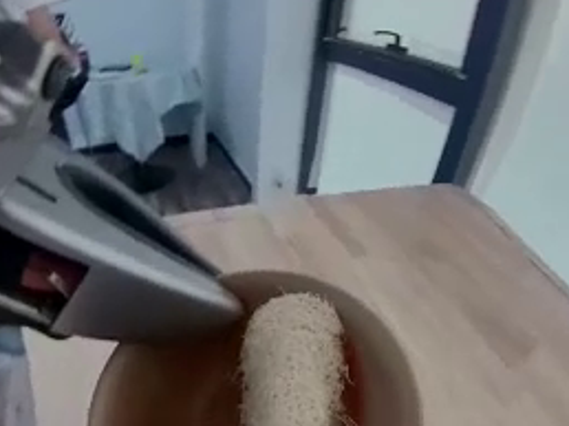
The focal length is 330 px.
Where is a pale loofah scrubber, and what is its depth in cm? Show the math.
Pixel: (287, 391)
Endpoints: (241, 420), (347, 420)
Size in pixels = 347 - 241 = 106 px
Physical size ~ 3.7 cm
Depth = focal length * physical size / size in pixels = 330 * 3.7 / 106 = 11.5 cm
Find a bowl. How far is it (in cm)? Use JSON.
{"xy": [140, 416], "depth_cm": 12.4}
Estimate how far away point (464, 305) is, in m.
0.378
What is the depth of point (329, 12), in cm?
125.6
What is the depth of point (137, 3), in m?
1.587
